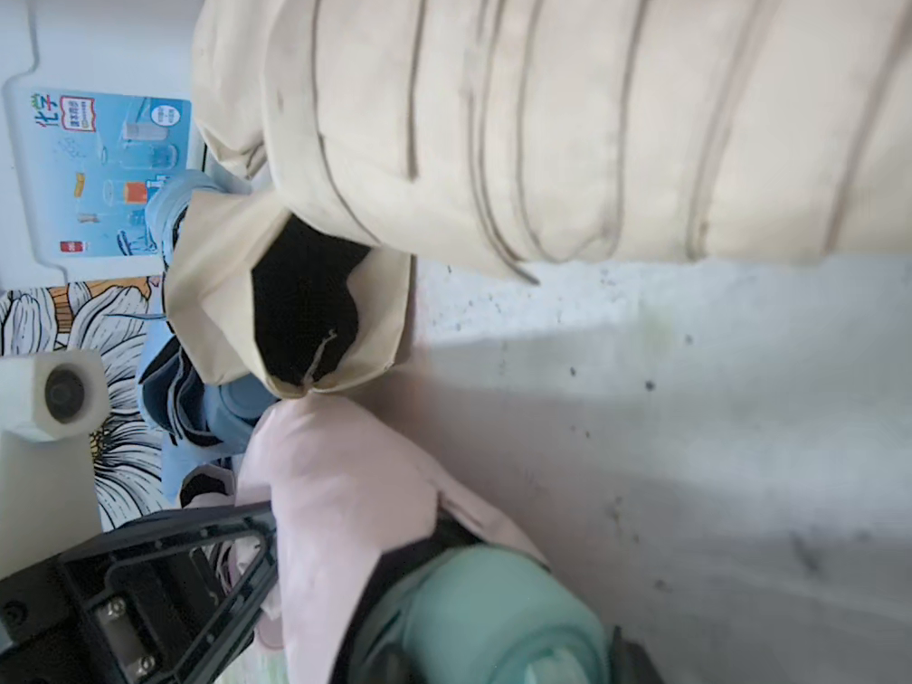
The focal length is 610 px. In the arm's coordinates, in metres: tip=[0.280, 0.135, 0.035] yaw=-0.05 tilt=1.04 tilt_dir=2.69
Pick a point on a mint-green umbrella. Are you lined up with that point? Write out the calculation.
Mint-green umbrella: at (507, 648)
Going straight down, the gripper lands at: (653, 611)
Gap right in the image ≈ 0.012 m (as if seen from straight overhead; perspective puts the point's pixel left of the landing spot)
Gap up in the image ≈ 0.014 m (as if seen from straight overhead; perspective puts the point's pixel below the landing spot)
Image right, in the arm's axes = (cos(yaw), sin(yaw)) = (cos(-0.05), sin(-0.05)) = (0.999, -0.050)
Image up, in the arm's axes = (-sin(yaw), cos(yaw)) = (0.050, 0.999)
Move = gap right · image right + gap up · image up = 0.012 · (0.999, -0.050) + 0.014 · (0.050, 0.999) = (0.013, 0.013) m
Target = tip + move = (0.280, 0.135) + (0.013, 0.013) = (0.293, 0.148) m
Distance to move = √(0.013² + 0.013²) = 0.018 m
Lined up (within 0.02 m)? 0.018 < 0.02, so yes
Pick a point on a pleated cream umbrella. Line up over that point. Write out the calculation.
Pleated cream umbrella: at (648, 38)
Going straight down, the gripper lands at: (653, 611)
Gap right in the image ≈ 0.029 m
Gap up in the image ≈ 0.080 m
Image right, in the arm's axes = (cos(yaw), sin(yaw)) = (cos(-0.05), sin(-0.05)) = (0.999, -0.050)
Image up, in the arm's axes = (-sin(yaw), cos(yaw)) = (0.050, 0.999)
Move = gap right · image right + gap up · image up = 0.029 · (0.999, -0.050) + 0.080 · (0.050, 0.999) = (0.033, 0.078) m
Target = tip + move = (0.280, 0.135) + (0.033, 0.078) = (0.313, 0.213) m
Distance to move = √(0.033² + 0.078²) = 0.085 m
Already lined up (within 0.02 m)? 0.085 ≥ 0.02, so no
